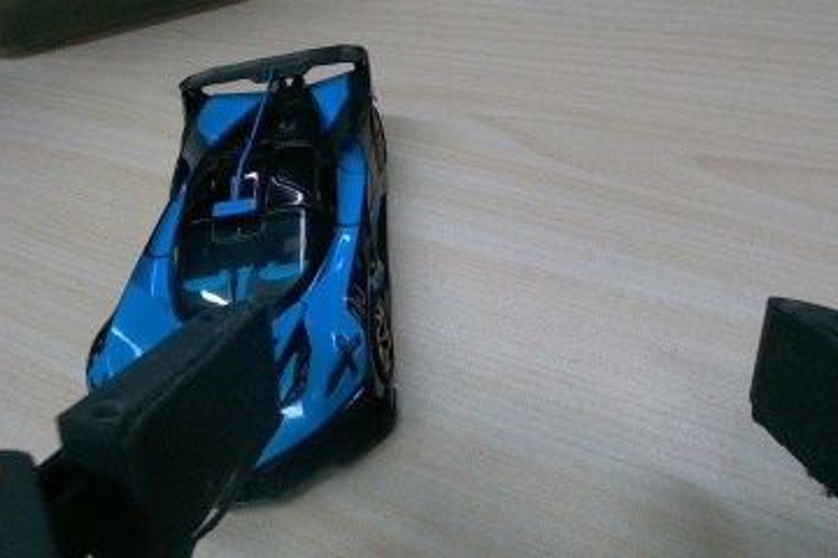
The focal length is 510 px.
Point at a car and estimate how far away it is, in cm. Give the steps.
Pixel: (268, 235)
Opposite edges: (130, 279), (388, 269)
Size in the image = √((388 − 130)² + (279 − 269)²) = 258 px
Real size ≈ 6.5 cm
Distance from the camera = focal length × real size ÷ size in the image = 510 × 6.5 ÷ 258 = 12.8 cm
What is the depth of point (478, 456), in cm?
11.7
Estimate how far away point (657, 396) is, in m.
0.122
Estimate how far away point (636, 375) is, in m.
0.126
